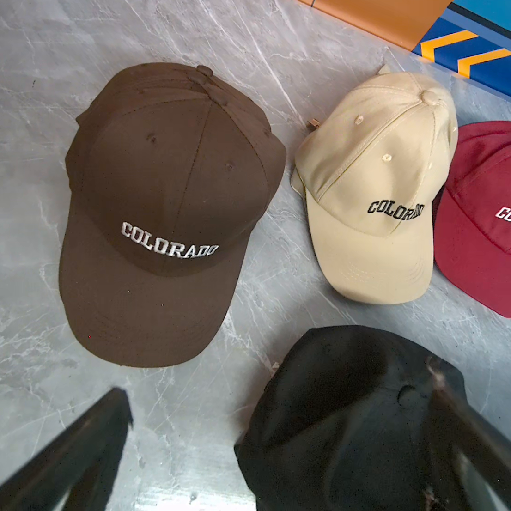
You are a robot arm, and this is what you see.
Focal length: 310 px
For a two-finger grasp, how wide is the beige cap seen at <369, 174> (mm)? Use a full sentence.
The width across the beige cap seen at <369, 174> works out to 169 millimetres.

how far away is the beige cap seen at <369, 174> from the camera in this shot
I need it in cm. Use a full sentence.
The z-distance from the camera to the beige cap seen at <369, 174> is 32.7 centimetres.

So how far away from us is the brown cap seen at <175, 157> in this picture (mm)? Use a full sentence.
The distance from the camera to the brown cap seen at <175, 157> is 225 millimetres.

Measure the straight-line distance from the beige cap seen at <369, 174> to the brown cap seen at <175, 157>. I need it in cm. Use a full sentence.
The distance of the beige cap seen at <369, 174> from the brown cap seen at <175, 157> is about 19.8 centimetres.

